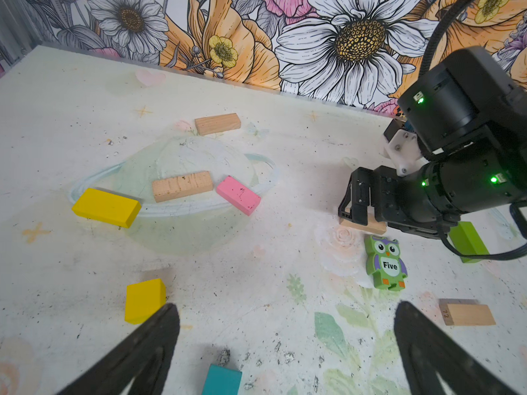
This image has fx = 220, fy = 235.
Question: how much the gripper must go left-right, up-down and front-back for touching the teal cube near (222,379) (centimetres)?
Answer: Left 5.7 cm, down 14.1 cm, forward 4.5 cm.

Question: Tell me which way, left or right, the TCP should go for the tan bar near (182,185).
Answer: Left.

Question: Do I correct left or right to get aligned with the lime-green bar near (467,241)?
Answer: Right.

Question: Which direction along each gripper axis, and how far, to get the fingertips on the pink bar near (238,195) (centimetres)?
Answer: Left 6.8 cm, down 6.2 cm, forward 22.3 cm.

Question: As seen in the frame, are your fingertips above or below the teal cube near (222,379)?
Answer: Above.

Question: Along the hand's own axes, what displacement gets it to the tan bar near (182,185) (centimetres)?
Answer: Left 14.2 cm, down 4.5 cm, forward 21.8 cm.

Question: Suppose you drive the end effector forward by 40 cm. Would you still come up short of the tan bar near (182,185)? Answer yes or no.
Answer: No.

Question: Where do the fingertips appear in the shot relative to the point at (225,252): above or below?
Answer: Below.

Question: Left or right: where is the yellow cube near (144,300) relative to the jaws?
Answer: Left.

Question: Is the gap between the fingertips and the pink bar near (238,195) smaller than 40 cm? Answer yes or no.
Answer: Yes.

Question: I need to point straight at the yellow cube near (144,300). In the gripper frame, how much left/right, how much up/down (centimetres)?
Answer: Left 13.6 cm, down 9.7 cm.

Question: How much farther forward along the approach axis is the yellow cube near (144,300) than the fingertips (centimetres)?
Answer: About 8.7 cm.

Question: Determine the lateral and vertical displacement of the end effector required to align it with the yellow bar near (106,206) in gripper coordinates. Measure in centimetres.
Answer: Left 21.4 cm, down 4.8 cm.

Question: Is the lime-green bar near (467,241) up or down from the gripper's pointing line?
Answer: Down.

